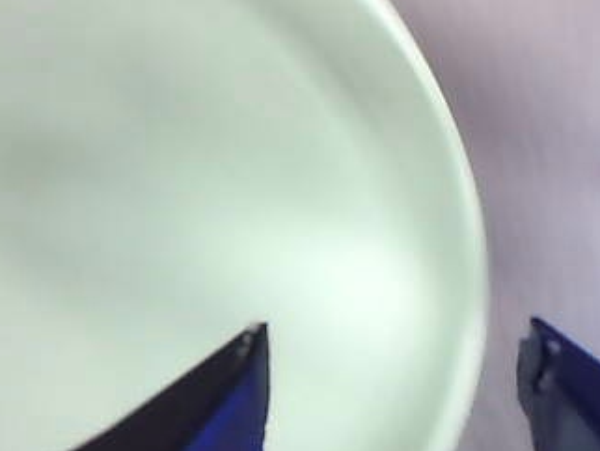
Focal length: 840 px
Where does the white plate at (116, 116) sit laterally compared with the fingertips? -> Left by 2.9 inches
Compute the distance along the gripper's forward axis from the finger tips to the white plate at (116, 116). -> 3.8 inches
